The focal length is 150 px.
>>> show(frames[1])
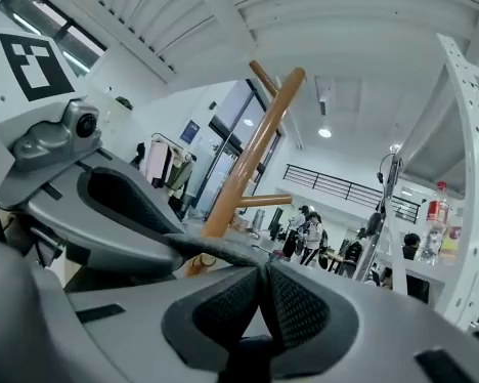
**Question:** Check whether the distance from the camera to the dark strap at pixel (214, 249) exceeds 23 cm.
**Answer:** No.

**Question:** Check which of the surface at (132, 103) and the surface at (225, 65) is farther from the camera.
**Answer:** The surface at (132, 103).

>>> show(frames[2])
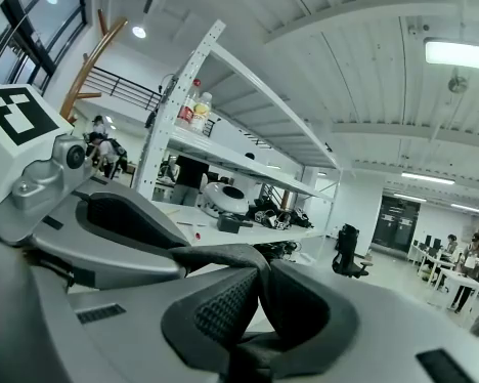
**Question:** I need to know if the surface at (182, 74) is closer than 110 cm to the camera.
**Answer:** Yes.

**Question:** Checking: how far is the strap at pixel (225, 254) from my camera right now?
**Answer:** 11 cm.

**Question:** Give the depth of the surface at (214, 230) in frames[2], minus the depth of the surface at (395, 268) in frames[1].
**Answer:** 63 cm.

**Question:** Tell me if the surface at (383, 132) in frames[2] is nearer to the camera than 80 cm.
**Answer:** No.

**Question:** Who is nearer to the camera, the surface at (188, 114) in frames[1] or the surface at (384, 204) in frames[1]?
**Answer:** The surface at (384, 204) in frames[1].

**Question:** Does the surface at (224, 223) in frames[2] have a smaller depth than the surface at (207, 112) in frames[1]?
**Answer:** Yes.

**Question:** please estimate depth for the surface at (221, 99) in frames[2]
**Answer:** 102 cm.

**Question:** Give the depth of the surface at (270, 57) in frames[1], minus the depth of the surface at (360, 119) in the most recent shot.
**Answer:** -86 cm.

